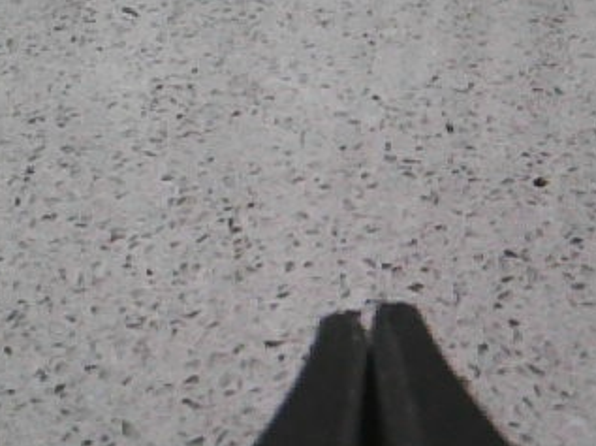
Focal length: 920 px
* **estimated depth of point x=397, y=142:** 216 millimetres.
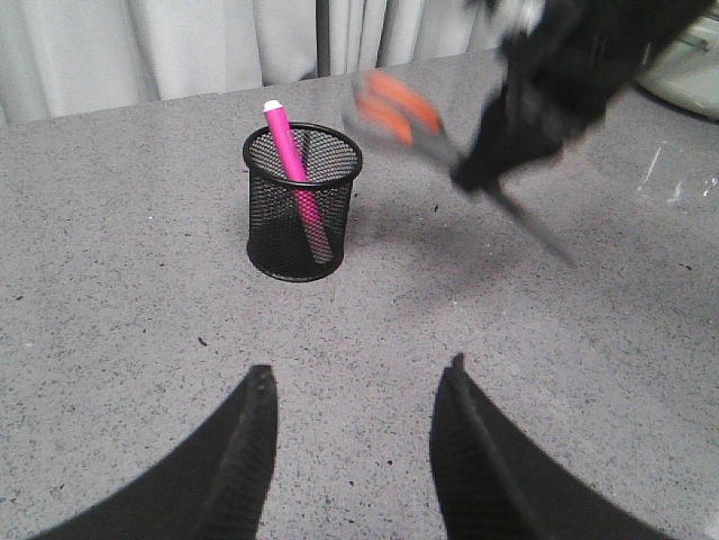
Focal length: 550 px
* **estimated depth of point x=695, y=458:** 370 millimetres.
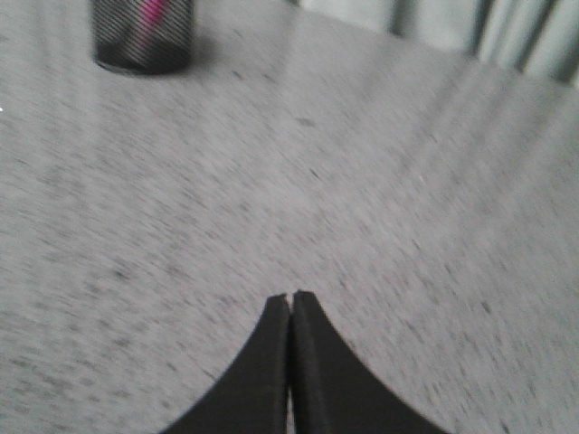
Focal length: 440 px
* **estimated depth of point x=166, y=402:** 153 millimetres.
